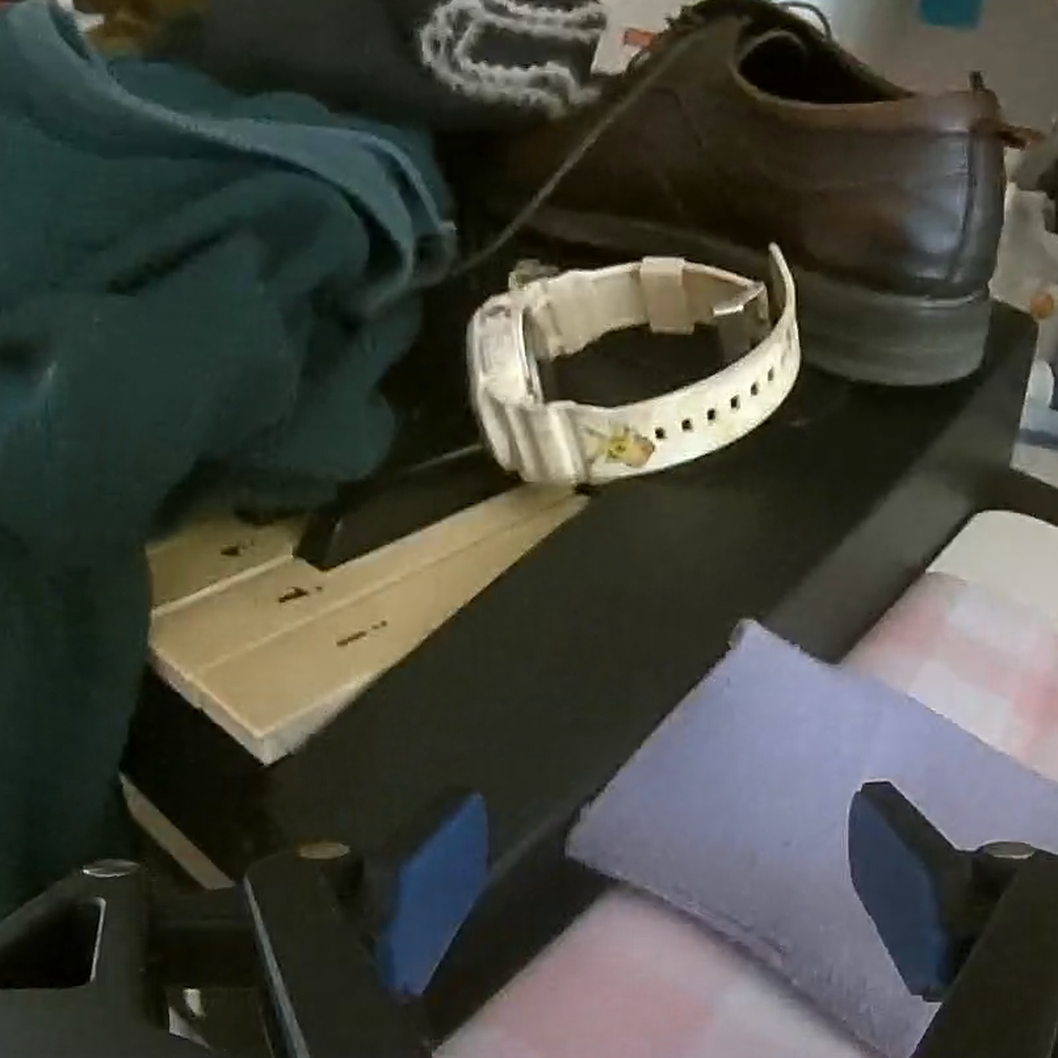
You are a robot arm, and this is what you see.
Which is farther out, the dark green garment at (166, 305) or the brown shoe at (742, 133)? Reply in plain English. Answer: As for the dark green garment at (166, 305) and the brown shoe at (742, 133), the farther away is the brown shoe.
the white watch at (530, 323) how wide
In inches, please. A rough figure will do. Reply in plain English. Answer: Edge to edge, the white watch at (530, 323) spans 3 in.
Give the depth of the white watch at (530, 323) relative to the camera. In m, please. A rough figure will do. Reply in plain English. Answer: From the viewpoint of this photo, the white watch at (530, 323) is 0.26 m away.
